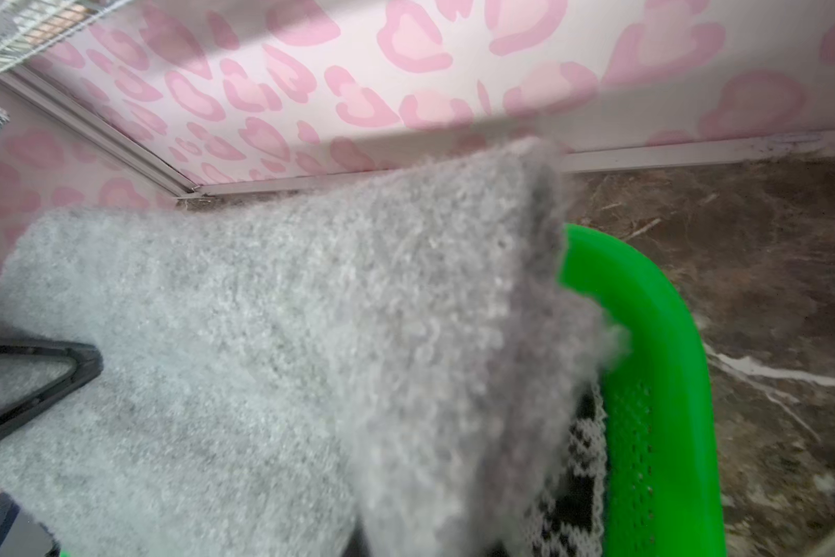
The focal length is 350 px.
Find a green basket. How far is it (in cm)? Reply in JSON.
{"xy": [662, 488], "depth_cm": 13.1}
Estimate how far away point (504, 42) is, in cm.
26.9
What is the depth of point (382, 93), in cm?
34.4
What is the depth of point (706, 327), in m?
0.22
